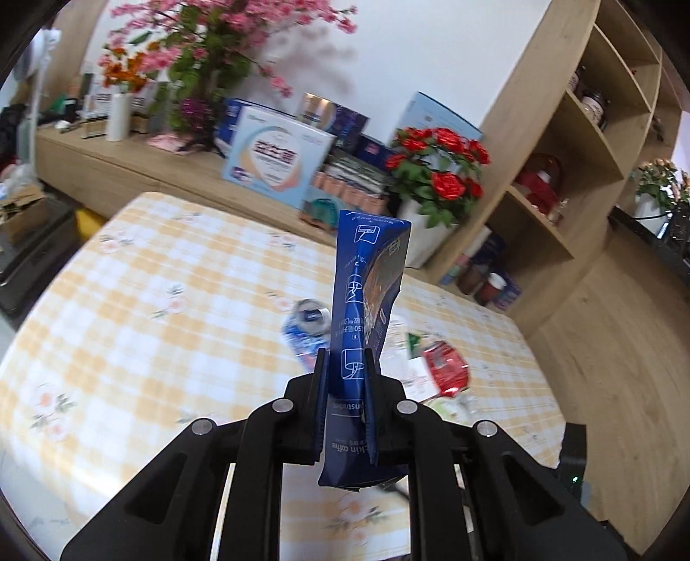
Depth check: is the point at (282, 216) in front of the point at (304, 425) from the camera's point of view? No
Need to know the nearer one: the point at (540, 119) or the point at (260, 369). The point at (260, 369)
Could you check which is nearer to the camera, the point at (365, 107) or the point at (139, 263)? The point at (139, 263)
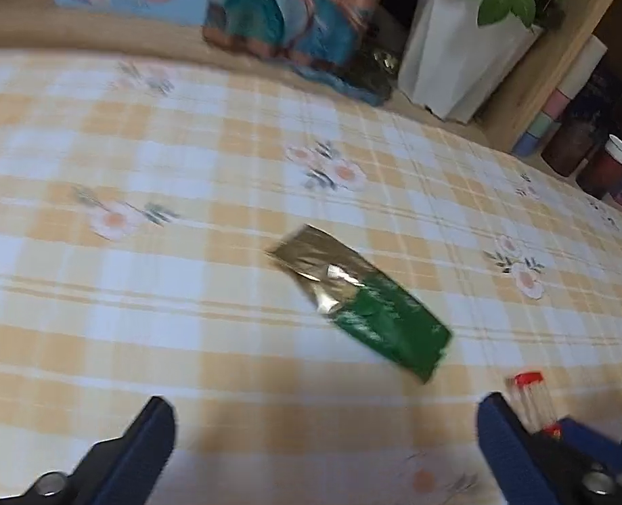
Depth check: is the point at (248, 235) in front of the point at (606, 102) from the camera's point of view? Yes
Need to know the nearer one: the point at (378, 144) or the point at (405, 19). The point at (378, 144)
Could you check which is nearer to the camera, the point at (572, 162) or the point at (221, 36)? The point at (221, 36)
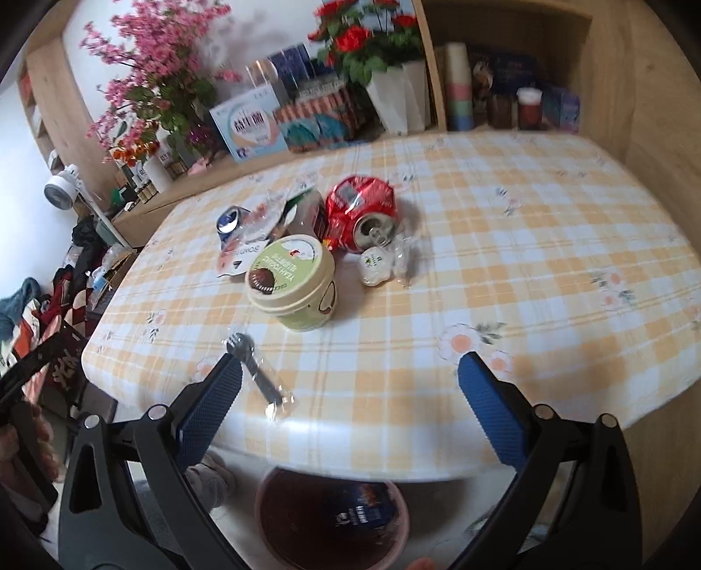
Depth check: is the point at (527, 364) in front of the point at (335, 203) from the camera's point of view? Yes
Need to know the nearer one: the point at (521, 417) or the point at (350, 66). The point at (521, 417)
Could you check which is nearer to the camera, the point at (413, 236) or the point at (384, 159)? The point at (413, 236)
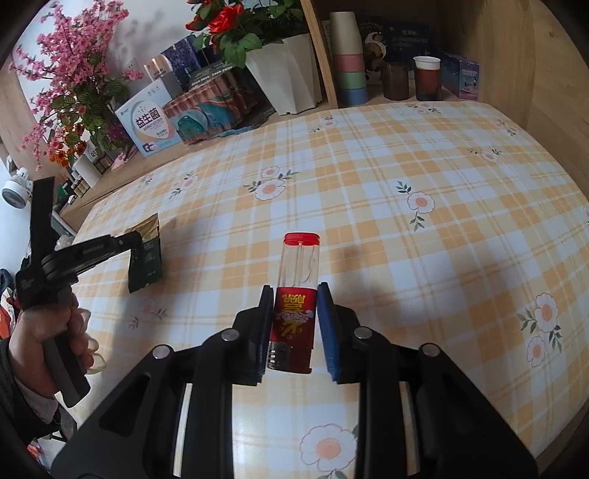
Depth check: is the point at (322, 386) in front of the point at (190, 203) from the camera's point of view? Yes
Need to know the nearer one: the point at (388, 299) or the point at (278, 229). The point at (388, 299)
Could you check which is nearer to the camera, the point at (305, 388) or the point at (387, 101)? The point at (305, 388)
